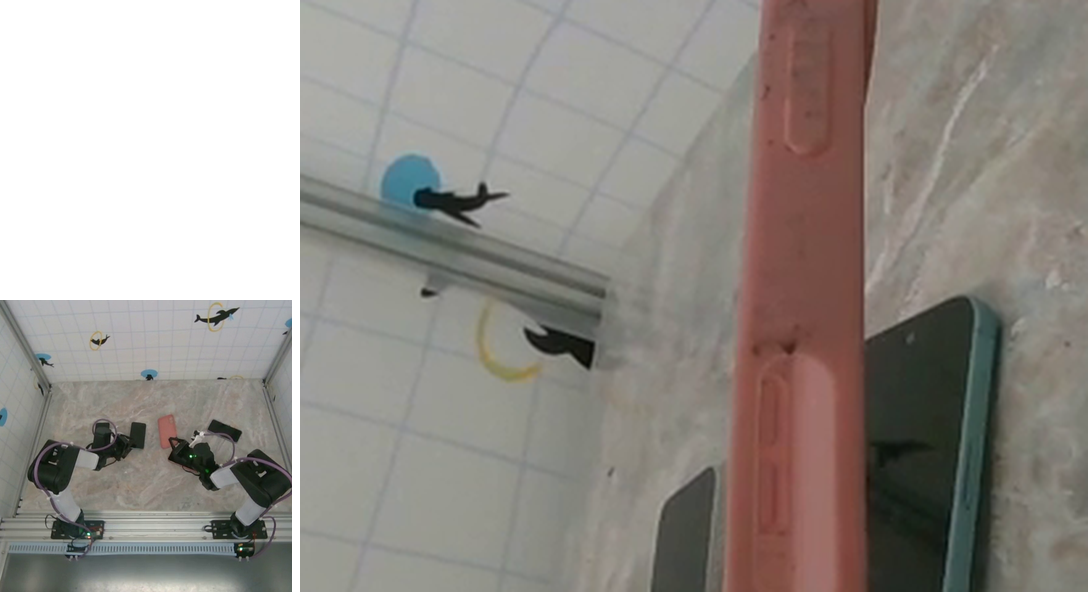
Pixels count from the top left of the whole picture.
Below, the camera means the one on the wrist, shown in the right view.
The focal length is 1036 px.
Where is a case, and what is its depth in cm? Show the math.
Pixel: (799, 300)
Opposite edges: (731, 424), (866, 425)
Size in the image = sqrt((866 - 731)^2 + (425 - 424)^2) = 135 px
Real size: about 1.1 cm
Distance = focal length * real size / size in the image = 1036 * 1.1 / 135 = 8.4 cm
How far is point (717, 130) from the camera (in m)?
0.628
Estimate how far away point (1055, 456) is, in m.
0.243
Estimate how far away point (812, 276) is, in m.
0.086
